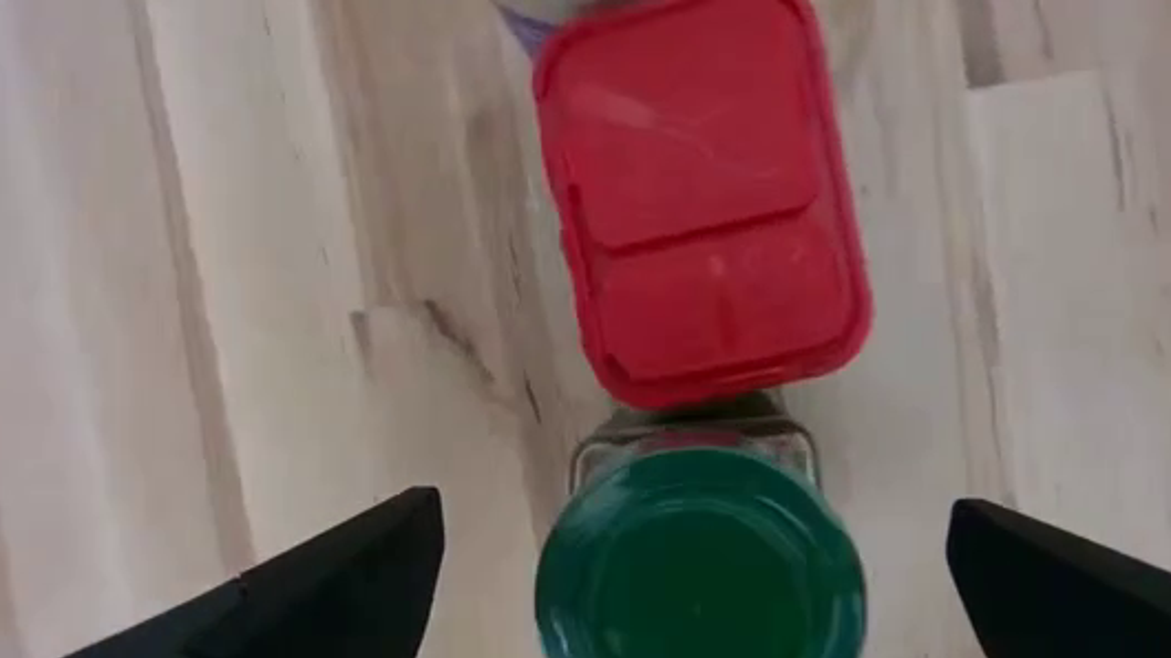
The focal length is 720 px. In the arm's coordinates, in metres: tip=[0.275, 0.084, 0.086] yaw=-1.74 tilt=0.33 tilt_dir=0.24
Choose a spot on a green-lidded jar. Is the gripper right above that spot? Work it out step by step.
Green-lidded jar: at (701, 601)
Where the gripper would land: (701, 526)
Offset right in the picture ≈ 0.001 m
Offset up in the picture ≈ -0.006 m
Picture right, in the arm's axes = (cos(yaw), sin(yaw)) = (cos(-1.74), sin(-1.74)) = (-0.168, -0.986)
Picture up, in the arm's axes = (-sin(yaw), cos(yaw)) = (0.986, -0.168)
Move = offset right · picture right + offset up · picture up = 0.001 · (-0.168, -0.986) + (-0.006) · (0.986, -0.168) = (-0.006, 0.000) m
Goal = tip + move = (0.275, 0.084) + (-0.006, 0.000) = (0.269, 0.084) m
Distance to move = √((-0.006)² + 0.000²) = 0.006 m
Lined up (within 0.02 m)? 0.006 < 0.02, so yes
